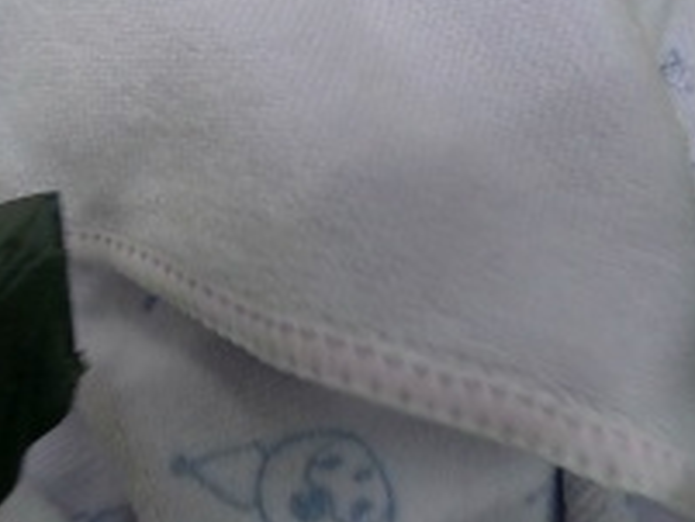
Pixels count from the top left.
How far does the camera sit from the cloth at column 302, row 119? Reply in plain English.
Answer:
About 7.8 cm.
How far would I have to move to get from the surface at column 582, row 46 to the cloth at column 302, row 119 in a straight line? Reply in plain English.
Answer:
Around 3.1 cm.
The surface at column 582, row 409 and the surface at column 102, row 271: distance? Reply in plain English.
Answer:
That's roughly 6.0 cm.
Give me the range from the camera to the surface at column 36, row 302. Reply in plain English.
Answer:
Looks like 7.9 cm.
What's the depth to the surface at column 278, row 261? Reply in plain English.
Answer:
That's 7.8 cm.
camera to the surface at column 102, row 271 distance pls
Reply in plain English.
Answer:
Depth: 9.7 cm.
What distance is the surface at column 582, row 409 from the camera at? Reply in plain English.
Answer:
The surface at column 582, row 409 sits about 7.5 cm away.
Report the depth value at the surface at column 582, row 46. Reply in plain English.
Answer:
Approximately 8.1 cm.
